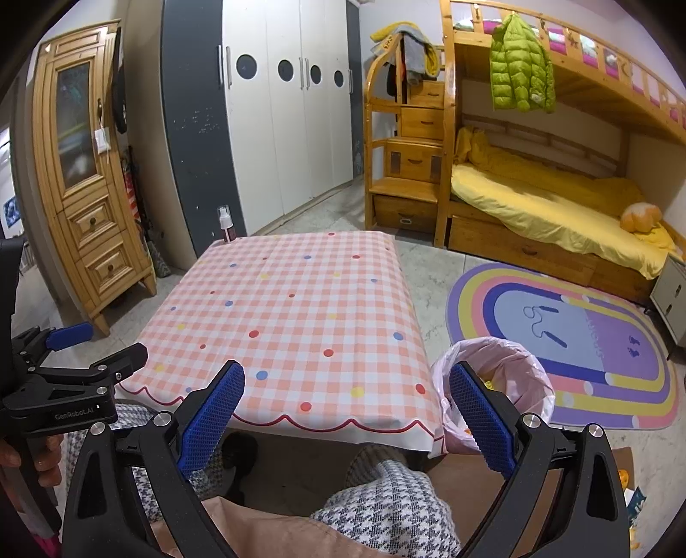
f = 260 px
**Question:** Give the pixel coordinates of the bin.
**Answer:** column 505, row 374

**Question:** Would you say point column 263, row 150 or point column 545, row 224 is farther from the camera?
**Answer:** point column 263, row 150

**Question:** Locate the rainbow rug with one point.
**Answer:** column 570, row 343

